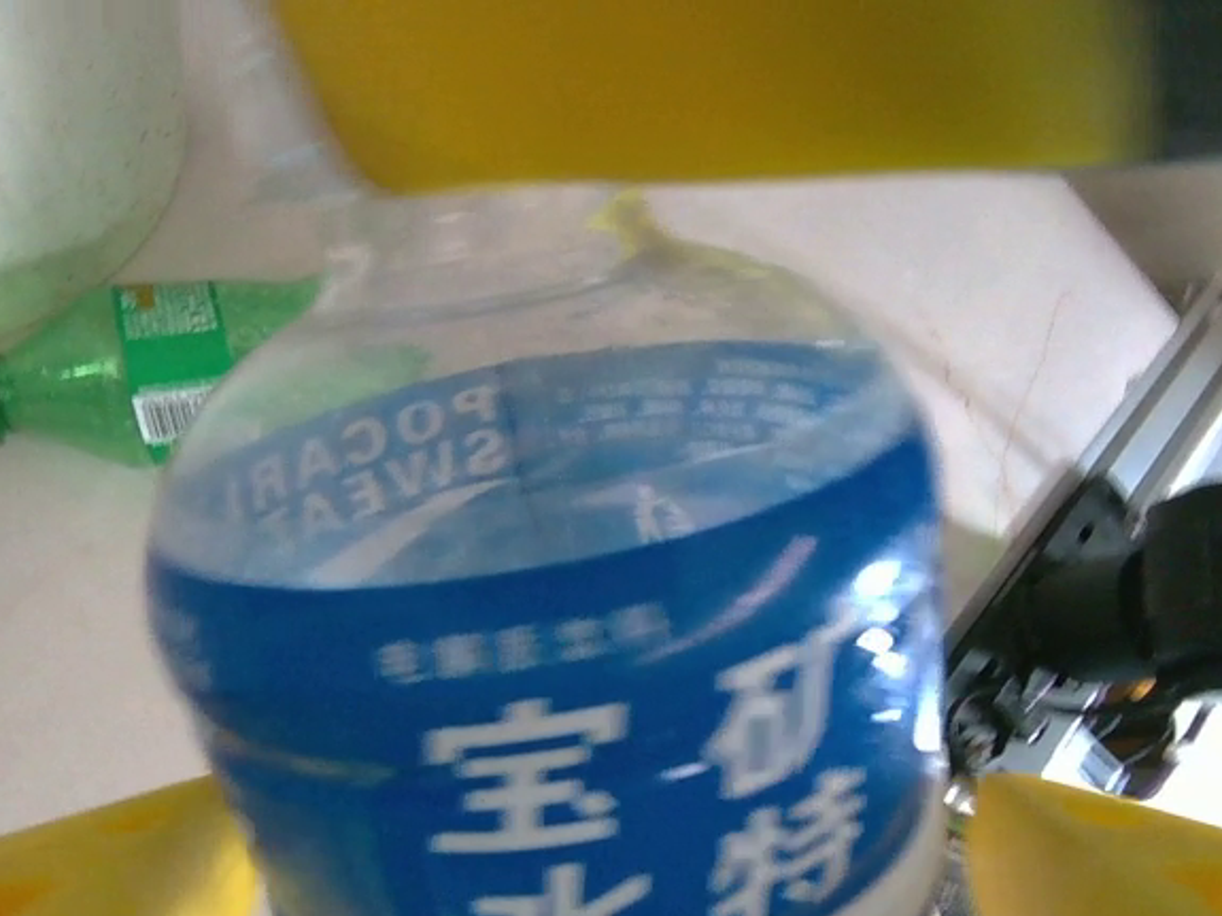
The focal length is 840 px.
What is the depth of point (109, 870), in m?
0.070
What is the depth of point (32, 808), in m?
0.273
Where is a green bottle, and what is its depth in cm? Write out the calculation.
Location: (115, 377)
Edge pixels: (114, 287), (120, 461)
Size in pixels = √((120 − 114)² + (461 − 287)²) = 174 px
Physical size ≈ 5.7 cm
Distance = focal length × physical size / size in pixels = 840 × 5.7 / 174 = 27.5 cm
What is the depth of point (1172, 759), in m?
0.446
